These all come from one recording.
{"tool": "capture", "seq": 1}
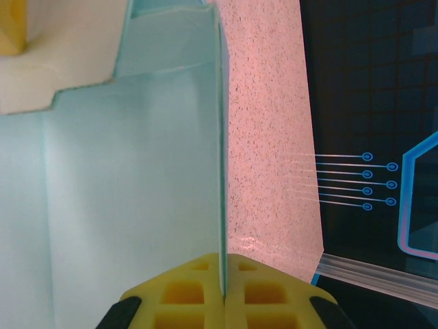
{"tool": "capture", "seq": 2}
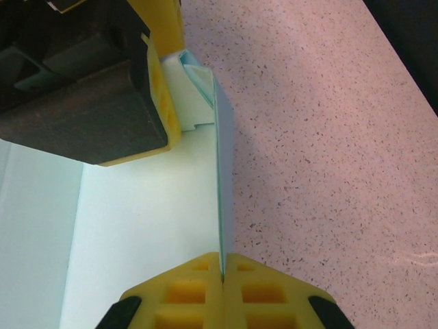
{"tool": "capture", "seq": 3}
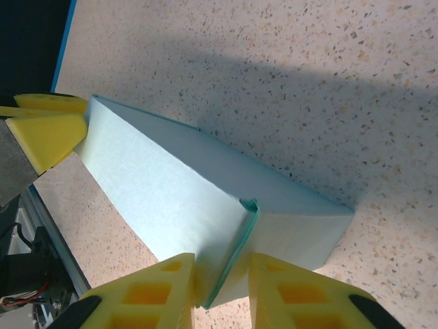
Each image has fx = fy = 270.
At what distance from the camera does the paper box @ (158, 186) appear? approximately 113 mm
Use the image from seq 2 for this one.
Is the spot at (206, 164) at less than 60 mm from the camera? nope
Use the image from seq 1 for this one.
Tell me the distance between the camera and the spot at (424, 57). approximately 373 mm
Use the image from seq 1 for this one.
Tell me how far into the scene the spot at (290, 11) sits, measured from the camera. approximately 373 mm
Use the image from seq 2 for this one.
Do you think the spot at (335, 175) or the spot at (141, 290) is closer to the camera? the spot at (141, 290)
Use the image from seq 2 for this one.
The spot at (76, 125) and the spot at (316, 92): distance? approximately 285 mm
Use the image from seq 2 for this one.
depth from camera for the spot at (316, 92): approximately 310 mm
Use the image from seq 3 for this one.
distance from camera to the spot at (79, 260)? approximately 400 mm
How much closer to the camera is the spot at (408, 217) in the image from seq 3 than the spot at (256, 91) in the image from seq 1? 173 mm
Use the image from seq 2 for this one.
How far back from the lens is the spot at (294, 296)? approximately 64 mm
